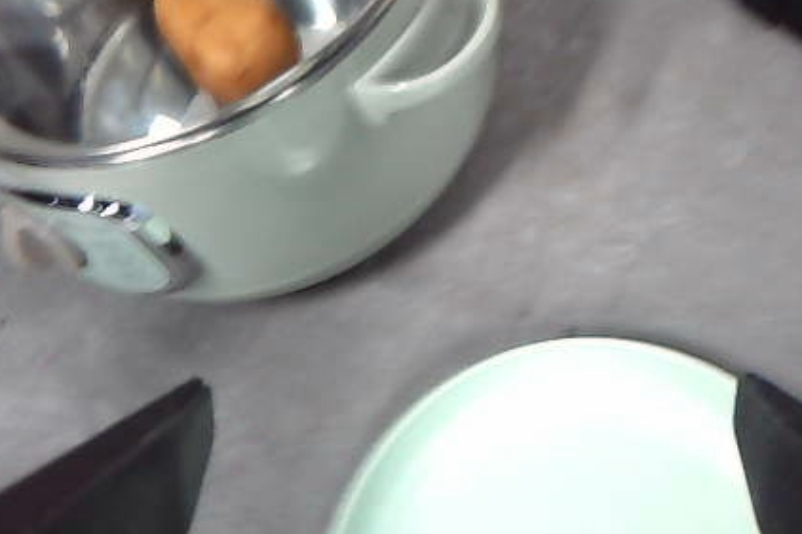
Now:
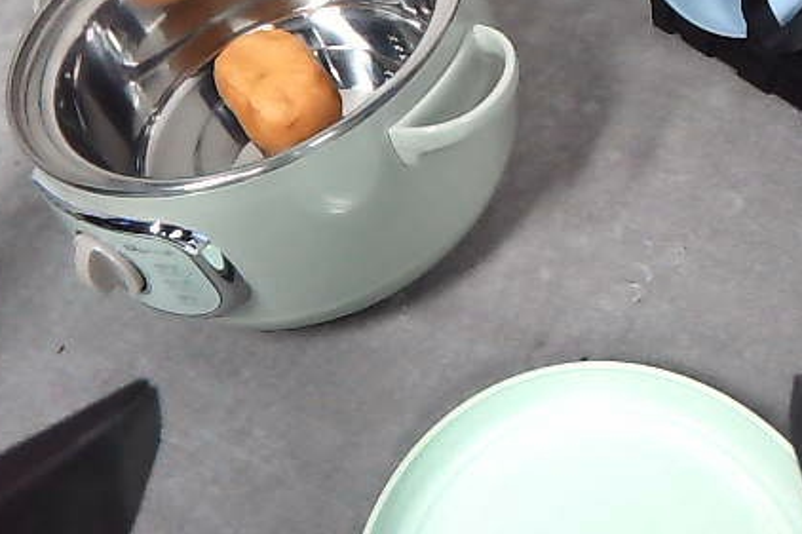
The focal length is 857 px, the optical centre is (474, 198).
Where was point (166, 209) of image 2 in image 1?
[102, 182]
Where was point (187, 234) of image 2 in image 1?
[125, 209]
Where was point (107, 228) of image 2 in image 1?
[34, 204]
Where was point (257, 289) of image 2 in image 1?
[209, 263]
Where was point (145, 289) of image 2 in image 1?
[84, 266]
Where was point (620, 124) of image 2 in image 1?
[609, 64]
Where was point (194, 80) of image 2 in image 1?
[132, 22]
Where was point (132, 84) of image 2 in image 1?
[59, 32]
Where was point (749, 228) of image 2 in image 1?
[752, 182]
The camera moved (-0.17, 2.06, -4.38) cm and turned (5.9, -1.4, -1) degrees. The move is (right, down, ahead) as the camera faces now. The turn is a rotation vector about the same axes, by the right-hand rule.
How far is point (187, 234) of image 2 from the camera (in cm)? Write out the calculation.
Match in image 1: (125, 209)
Lens distortion: small
With the camera's turn undone = (125, 209) rotated by (-5.9, 1.4, 1) degrees = (146, 291)
Parallax in y = 291 - 234 = 57 px
Pixels from centre = 291 - 198 = 93 px
Depth = (focal length × move down - pixels from centre × move ahead) / parallax = (857 × 2.06 - 93 × (-4.38)) / 57 = (1765.42 - (-407.34)) / 57 = 2172.76 / 57 = 38.1 cm
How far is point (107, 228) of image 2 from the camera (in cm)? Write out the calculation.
Match in image 1: (34, 204)
Lens distortion: small
With the camera's turn undone = (34, 204) rotated by (-5.9, 1.4, 1) degrees = (57, 285)
Parallax in y = 285 - 228 = 57 px
Pixels from centre = 285 - 198 = 87 px
Depth = (focal length × move down - pixels from centre × move ahead) / parallax = (857 × 2.06 - 87 × (-4.38)) / 57 = (1765.42 - (-381.06)) / 57 = 2146.48 / 57 = 37.7 cm
